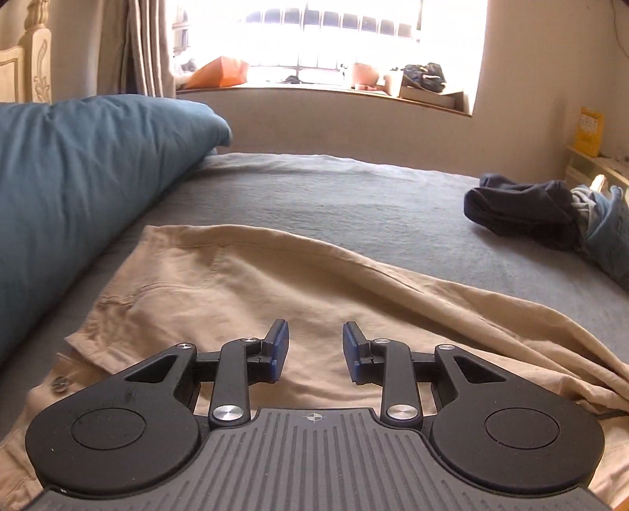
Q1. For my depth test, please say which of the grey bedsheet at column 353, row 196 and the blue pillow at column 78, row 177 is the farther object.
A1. the grey bedsheet

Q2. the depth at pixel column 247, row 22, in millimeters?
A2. approx. 1403mm

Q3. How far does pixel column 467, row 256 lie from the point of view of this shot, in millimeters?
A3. approx. 356mm

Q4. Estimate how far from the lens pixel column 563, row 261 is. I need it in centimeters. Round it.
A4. approx. 37cm

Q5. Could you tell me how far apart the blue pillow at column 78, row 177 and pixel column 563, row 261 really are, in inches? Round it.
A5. approx. 28in

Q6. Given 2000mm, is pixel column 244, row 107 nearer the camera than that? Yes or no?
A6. yes

